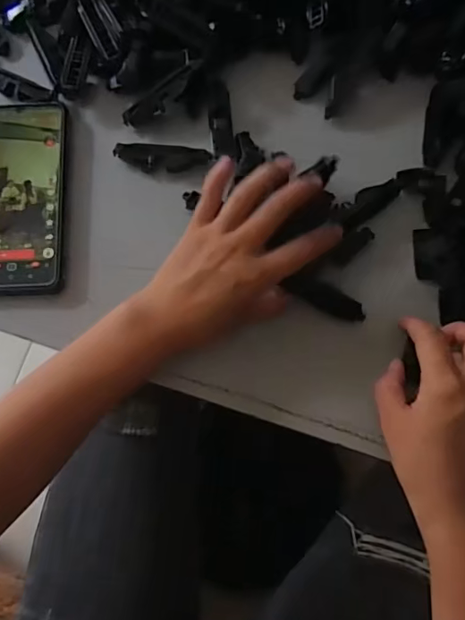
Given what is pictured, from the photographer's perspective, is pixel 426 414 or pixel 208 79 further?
pixel 208 79

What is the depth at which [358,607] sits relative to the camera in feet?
1.59

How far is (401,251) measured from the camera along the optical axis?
415mm

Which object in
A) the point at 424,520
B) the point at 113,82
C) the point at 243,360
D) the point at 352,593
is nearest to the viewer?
the point at 424,520

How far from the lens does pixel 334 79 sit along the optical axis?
17.34 inches

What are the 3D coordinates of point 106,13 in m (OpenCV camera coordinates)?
(-0.109, -0.254, 0.426)

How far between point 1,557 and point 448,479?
0.53m

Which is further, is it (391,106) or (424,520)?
(391,106)

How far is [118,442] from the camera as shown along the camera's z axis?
467 mm

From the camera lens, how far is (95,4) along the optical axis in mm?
432

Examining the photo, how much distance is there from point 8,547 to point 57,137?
1.599 feet

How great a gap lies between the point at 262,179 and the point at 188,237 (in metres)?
0.07

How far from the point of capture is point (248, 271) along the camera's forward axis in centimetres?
33.7

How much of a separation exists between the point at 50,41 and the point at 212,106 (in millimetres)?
158

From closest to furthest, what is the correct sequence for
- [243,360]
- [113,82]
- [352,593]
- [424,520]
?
1. [424,520]
2. [243,360]
3. [113,82]
4. [352,593]

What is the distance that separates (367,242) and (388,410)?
0.440 feet

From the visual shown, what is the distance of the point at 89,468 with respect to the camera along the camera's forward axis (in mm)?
462

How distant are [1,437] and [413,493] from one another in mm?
258

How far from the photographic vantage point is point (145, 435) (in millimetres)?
472

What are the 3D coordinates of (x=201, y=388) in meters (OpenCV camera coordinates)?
(-0.024, 0.059, 0.378)

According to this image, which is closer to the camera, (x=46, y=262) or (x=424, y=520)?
(x=424, y=520)

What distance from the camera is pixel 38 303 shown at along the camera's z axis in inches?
15.71

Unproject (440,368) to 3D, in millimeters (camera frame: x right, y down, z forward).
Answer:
(132, 37, 335)
